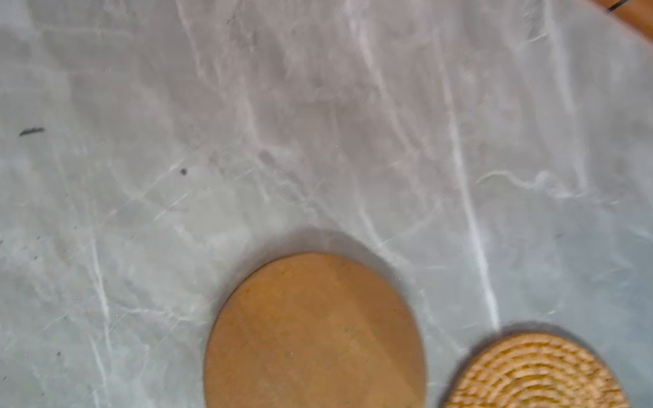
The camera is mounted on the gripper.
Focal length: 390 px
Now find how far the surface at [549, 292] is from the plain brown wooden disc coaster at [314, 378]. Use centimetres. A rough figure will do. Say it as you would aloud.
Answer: fourteen centimetres
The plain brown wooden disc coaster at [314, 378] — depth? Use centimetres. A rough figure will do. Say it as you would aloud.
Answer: nineteen centimetres
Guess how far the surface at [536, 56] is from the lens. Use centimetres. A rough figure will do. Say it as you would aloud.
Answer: twenty-five centimetres
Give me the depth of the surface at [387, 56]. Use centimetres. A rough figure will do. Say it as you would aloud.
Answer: twenty-three centimetres
